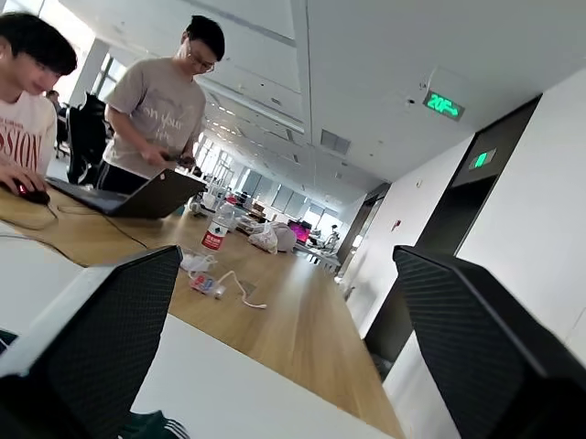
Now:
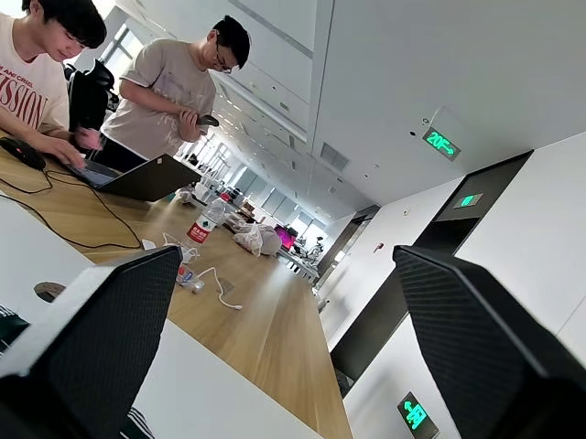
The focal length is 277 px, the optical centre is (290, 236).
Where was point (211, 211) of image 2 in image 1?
[221, 217]
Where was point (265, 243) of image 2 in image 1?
[281, 240]
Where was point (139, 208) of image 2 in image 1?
[152, 226]
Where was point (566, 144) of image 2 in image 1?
[574, 81]
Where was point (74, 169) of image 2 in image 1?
[83, 200]
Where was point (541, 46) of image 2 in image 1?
out of view
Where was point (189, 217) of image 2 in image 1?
[201, 227]
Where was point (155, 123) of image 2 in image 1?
[151, 142]
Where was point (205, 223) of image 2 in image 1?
[217, 229]
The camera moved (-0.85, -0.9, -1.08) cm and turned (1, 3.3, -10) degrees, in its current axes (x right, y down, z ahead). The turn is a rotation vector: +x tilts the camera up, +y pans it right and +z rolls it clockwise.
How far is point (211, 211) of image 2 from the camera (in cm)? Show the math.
Match in image 1: (221, 217)
Lens distortion: small
With the camera's turn undone = (221, 217) rotated by (-1, -3.3, 10) degrees = (208, 208)
Parallax in x = 208 - 211 = -3 px, too small to triangulate
Depth ≈ 90.3 cm
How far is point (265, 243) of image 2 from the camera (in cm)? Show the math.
Match in image 1: (281, 240)
Lens distortion: small
With the camera's turn undone = (281, 240) rotated by (-1, -3.3, 10) degrees = (264, 242)
Parallax in x = 264 - 265 = -1 px, too small to triangulate
Depth ≈ 167.9 cm
